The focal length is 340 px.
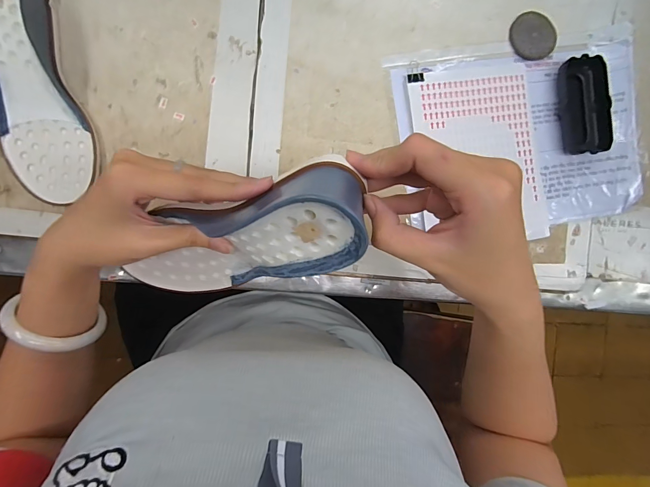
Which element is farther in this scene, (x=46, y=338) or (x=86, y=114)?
(x=86, y=114)

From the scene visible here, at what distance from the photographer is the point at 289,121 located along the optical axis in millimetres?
392

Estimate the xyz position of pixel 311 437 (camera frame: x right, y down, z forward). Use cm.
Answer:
(-0.8, 11.3, 19.9)

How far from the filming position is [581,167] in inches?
16.90

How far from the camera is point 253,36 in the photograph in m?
0.384

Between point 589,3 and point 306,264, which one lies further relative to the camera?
point 589,3

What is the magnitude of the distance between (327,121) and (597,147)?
0.327 m

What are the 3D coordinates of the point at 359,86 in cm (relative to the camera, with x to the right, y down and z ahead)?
(4.0, -18.2, 39.8)

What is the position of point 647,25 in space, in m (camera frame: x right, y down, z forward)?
(0.411, -0.279, 0.438)

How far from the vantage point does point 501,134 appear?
0.411 meters

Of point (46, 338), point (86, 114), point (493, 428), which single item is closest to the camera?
point (46, 338)

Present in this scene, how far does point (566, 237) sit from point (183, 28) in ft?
1.684

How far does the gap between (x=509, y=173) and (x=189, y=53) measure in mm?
358

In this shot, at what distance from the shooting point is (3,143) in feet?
1.159

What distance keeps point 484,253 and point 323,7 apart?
352mm

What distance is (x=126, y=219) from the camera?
22.9cm

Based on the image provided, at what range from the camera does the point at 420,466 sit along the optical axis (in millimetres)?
204

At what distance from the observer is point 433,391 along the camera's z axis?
63.7cm

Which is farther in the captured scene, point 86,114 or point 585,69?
point 585,69

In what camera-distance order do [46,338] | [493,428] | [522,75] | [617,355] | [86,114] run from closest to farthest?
1. [46,338]
2. [493,428]
3. [86,114]
4. [522,75]
5. [617,355]

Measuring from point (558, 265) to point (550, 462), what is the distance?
0.223 meters

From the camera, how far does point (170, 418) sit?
0.201 meters

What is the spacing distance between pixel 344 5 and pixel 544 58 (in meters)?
0.248
